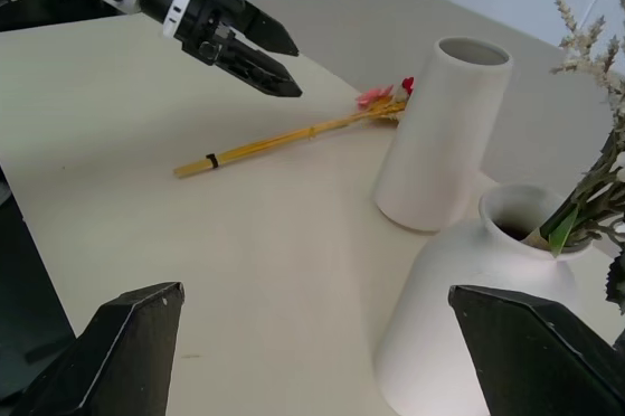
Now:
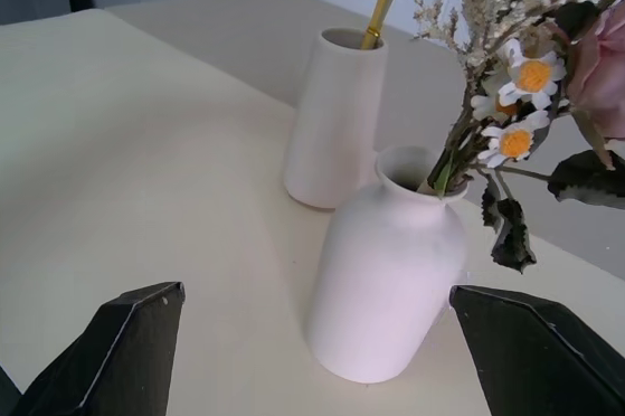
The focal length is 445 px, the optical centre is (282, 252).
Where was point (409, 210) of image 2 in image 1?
[512, 260]
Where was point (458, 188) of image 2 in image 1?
[579, 244]
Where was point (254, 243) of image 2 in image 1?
[335, 257]
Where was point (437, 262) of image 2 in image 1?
hidden
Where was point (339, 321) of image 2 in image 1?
[412, 363]
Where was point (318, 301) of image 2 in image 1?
[392, 336]
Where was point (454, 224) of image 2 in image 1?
[566, 282]
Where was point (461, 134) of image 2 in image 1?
[593, 186]
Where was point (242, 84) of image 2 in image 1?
[347, 86]
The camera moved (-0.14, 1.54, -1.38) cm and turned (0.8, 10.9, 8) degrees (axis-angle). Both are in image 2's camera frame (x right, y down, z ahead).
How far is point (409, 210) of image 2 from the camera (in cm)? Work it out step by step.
Match in image 1: (512, 260)
Lens distortion: small
Corrected for the turn = (512, 260) rotated by (-0.8, -10.9, -8) degrees = (413, 241)
Disparity in y = 241 - 210 = 31 px
Pixels from centre = 241 - 252 = -11 px
Depth = (focal length * move down - pixels from centre * move ahead) / disparity = (445 * 1.54 - (-11) * (-1.38)) / 31 = (685.3 - 15.18) / 31 = 670.12 / 31 = 21.6 cm
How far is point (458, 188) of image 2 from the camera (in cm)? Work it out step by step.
Match in image 1: (579, 244)
Lens distortion: small
Corrected for the turn = (579, 244) rotated by (-0.8, -10.9, -8) degrees = (466, 219)
Disparity in y = 219 - 188 = 31 px
Pixels from centre = 219 - 252 = -33 px
Depth = (focal length * move down - pixels from centre * move ahead) / disparity = (445 * 1.54 - (-33) * (-1.38)) / 31 = (685.3 - 45.54) / 31 = 639.76 / 31 = 20.6 cm
